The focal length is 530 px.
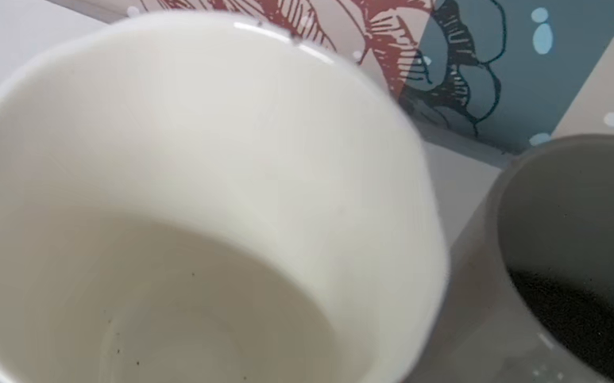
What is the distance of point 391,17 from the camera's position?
35.1 centimetres

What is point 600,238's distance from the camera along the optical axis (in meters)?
0.198

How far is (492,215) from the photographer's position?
0.161 meters

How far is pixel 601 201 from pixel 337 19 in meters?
0.214

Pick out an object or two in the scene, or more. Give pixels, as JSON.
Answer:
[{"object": "white mug", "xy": [181, 235]}]

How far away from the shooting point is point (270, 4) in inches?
14.56

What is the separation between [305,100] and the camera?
0.381ft

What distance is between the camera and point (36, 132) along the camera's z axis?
98mm

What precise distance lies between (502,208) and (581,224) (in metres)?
0.034

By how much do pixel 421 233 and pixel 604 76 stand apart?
10.99 inches

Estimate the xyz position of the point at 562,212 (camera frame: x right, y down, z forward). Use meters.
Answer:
(0.076, 0.008, 0.193)

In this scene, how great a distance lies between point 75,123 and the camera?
105 millimetres

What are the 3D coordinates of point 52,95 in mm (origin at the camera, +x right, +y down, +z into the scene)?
(-51, -18, 100)

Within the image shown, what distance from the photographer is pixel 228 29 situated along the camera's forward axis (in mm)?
111
